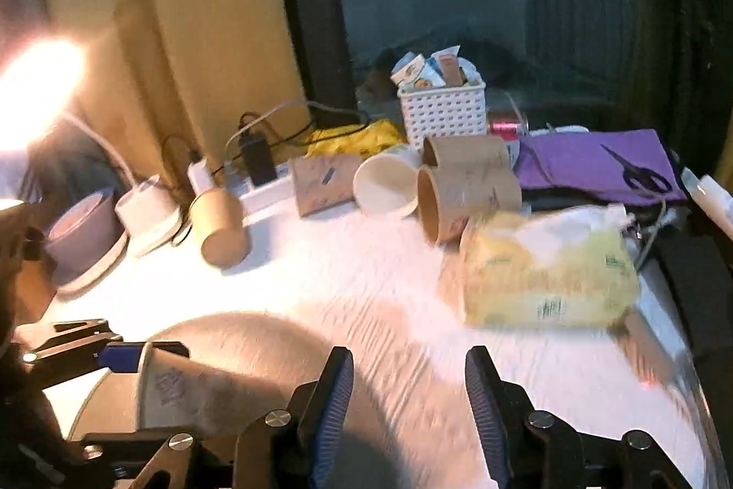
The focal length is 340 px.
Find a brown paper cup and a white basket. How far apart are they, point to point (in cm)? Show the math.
Brown paper cup: at (451, 195), depth ≈ 27.1 cm
White basket: at (439, 111), depth ≈ 36.0 cm
Difference across the image ≈ 12.0 cm
Depth difference = 36.0 - 27.1 = 8.9 cm
Straight-line distance = √(difference across the image² + depth difference²) = √(12.0² + 8.9²) = 14.9 cm
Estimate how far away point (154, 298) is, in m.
0.307
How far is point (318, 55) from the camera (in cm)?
40.6
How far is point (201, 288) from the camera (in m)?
0.312
